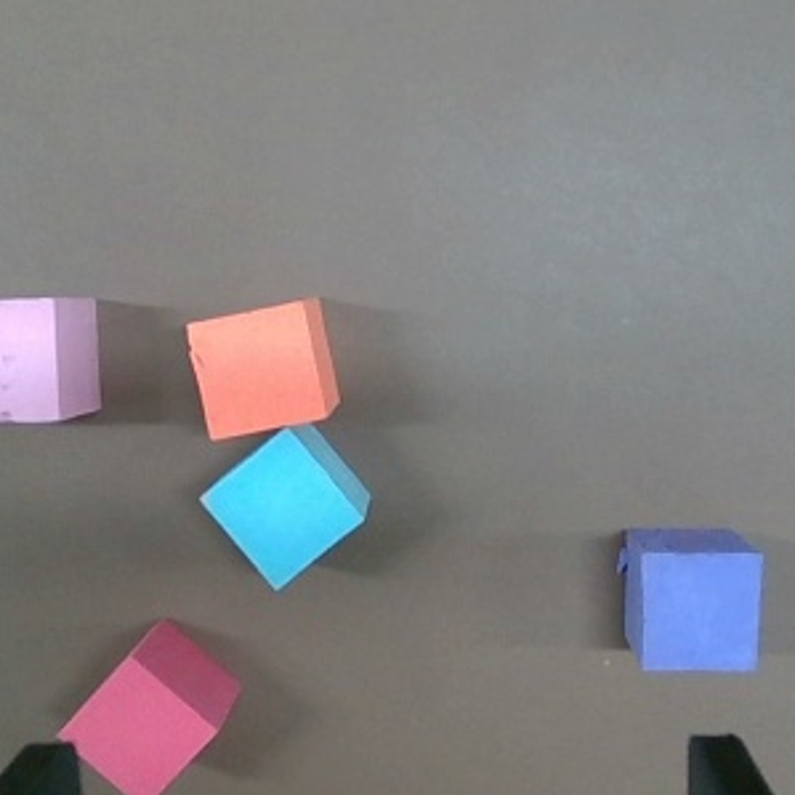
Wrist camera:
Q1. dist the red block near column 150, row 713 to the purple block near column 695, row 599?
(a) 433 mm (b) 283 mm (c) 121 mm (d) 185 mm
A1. (b) 283 mm

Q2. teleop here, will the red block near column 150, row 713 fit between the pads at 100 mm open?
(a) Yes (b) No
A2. (a) Yes

